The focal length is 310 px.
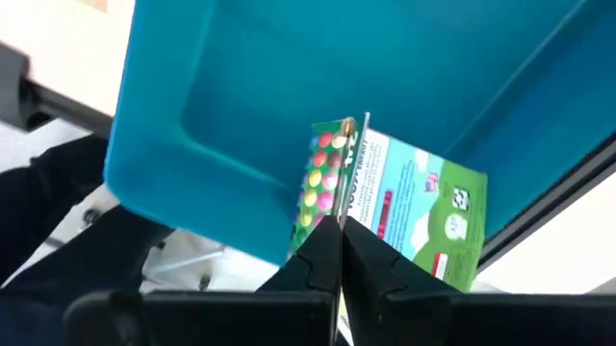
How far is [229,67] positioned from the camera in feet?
0.614

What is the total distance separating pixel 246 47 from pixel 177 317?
172 mm

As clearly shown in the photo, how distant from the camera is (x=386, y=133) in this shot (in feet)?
0.667

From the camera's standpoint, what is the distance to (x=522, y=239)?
0.243 m

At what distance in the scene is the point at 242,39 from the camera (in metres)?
0.177

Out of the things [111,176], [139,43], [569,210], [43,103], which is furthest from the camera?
[569,210]

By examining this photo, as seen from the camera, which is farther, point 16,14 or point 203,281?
point 203,281

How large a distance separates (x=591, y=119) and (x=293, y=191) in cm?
16.9

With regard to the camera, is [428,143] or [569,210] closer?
[428,143]

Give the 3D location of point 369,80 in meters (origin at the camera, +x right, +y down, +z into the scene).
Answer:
(0.036, -0.056, 0.185)

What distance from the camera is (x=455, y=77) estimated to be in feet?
0.590

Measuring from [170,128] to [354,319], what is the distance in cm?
17.5

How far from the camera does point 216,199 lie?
183 mm

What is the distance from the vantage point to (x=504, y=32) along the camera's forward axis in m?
0.165

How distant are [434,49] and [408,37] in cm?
1.7

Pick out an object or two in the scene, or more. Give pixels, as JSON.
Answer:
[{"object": "small printed box", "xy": [395, 208]}]

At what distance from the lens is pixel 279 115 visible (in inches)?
7.99

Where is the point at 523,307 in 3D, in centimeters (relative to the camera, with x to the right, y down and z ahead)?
(2.4, 1.5, 3.4)
